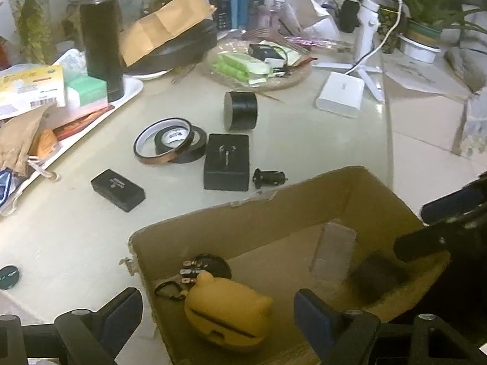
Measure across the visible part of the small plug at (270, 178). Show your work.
Physical size ~ 4.2 cm
Opposite edges: (252, 178), (286, 178)
Apparent size = 286 - 252 = 34 px
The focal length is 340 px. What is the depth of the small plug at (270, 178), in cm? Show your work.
Distance = focal length * physical size / apparent size = 340 * 4.2 / 34 = 42.0 cm
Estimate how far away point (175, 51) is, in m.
0.60
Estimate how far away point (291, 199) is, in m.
0.30
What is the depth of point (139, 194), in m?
0.38
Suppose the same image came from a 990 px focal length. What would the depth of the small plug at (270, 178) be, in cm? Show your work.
Distance = focal length * physical size / apparent size = 990 * 4.2 / 34 = 122.3 cm
